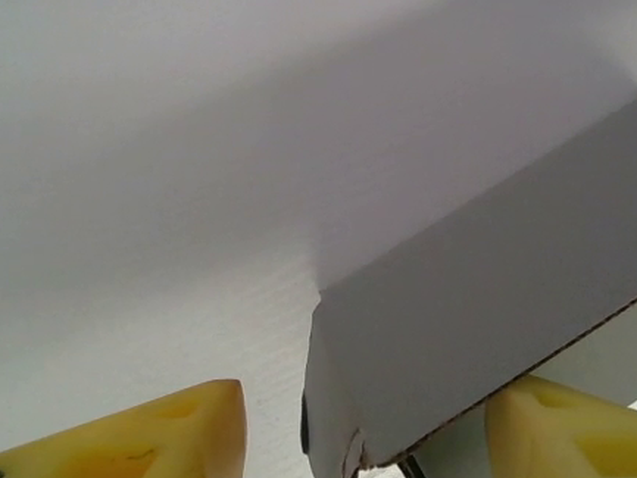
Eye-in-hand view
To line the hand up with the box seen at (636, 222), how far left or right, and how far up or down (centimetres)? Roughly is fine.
Go 5 cm right and 2 cm up.

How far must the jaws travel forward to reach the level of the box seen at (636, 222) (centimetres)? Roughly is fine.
2 cm along the approach axis.

